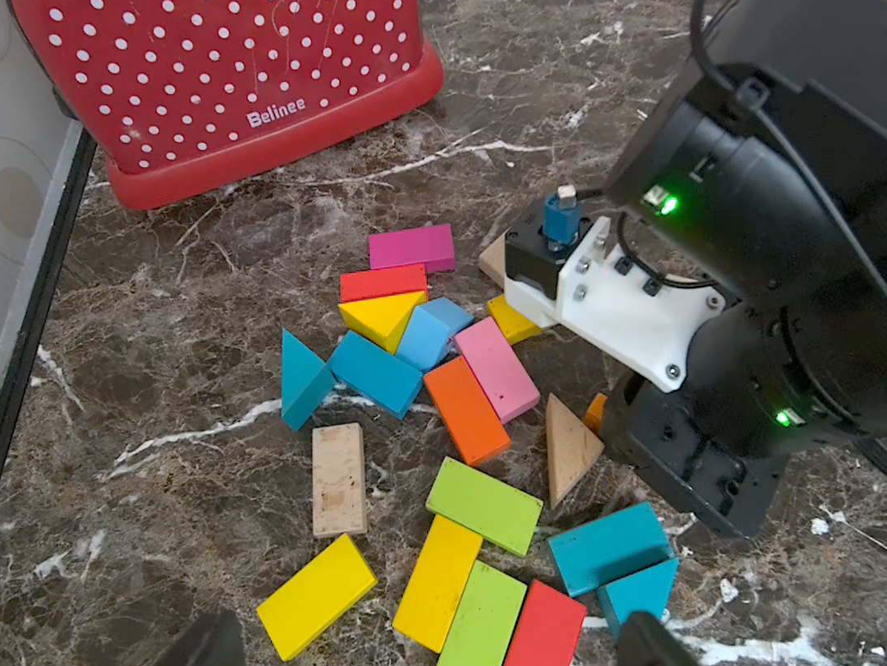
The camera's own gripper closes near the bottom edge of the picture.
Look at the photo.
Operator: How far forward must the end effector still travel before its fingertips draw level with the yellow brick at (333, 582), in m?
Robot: 0.148
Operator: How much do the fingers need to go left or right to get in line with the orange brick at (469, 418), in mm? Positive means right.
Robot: 29
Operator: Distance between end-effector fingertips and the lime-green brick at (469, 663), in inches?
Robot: 8.3
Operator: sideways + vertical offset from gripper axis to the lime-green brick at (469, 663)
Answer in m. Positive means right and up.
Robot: [0.024, -0.177]
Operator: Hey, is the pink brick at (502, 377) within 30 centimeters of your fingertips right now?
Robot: yes
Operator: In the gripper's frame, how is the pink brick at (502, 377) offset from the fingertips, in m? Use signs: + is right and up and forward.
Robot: [0.051, -0.090, 0.230]
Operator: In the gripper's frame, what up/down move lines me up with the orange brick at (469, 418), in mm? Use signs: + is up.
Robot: -106
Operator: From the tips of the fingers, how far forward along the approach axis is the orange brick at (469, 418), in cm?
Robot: 21.2
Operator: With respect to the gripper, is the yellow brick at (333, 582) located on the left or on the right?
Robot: left
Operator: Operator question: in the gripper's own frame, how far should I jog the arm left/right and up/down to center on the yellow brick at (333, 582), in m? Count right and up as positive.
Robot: [-0.048, -0.162]
